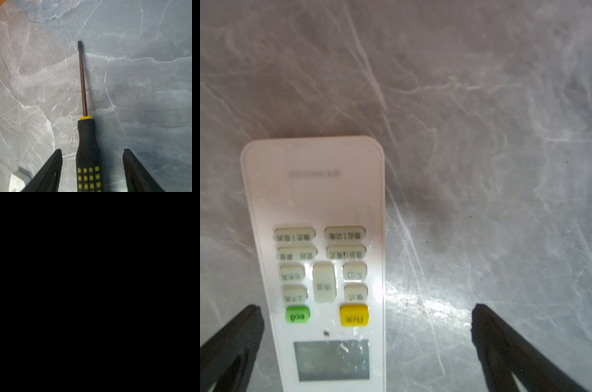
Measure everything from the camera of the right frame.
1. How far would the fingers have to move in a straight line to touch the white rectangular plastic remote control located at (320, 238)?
38 mm.
